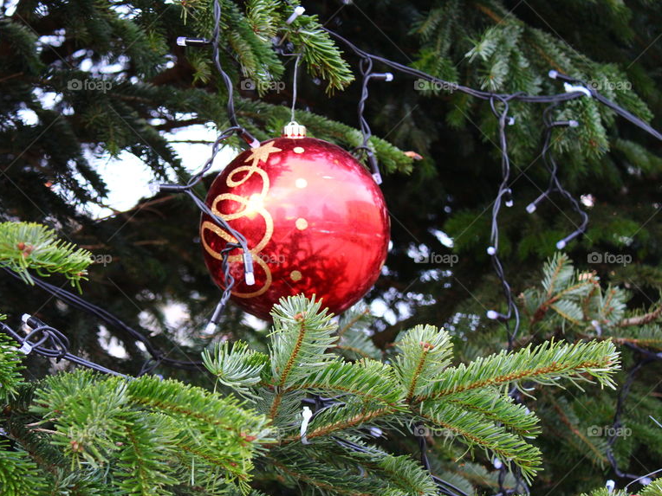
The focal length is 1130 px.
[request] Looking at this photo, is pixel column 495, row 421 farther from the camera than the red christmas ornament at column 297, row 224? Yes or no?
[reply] No
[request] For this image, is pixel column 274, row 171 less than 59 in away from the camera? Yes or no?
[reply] Yes
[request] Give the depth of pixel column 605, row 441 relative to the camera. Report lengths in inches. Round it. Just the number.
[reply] 49
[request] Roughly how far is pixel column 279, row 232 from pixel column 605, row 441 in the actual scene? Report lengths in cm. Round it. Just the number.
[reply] 55
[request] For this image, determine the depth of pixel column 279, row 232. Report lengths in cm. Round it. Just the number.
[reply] 90
